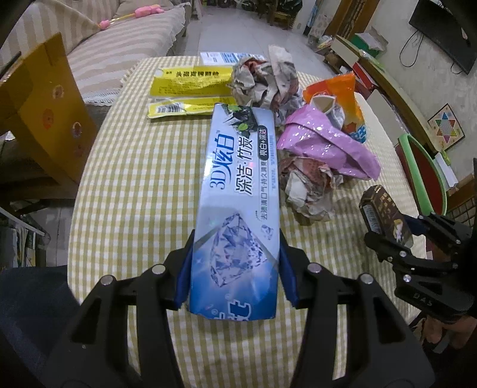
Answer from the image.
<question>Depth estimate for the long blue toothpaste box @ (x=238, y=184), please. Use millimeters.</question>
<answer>107 mm.</answer>
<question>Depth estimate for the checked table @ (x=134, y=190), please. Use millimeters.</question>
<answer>160 mm.</answer>
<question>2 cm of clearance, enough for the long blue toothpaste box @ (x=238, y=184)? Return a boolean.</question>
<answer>False</answer>
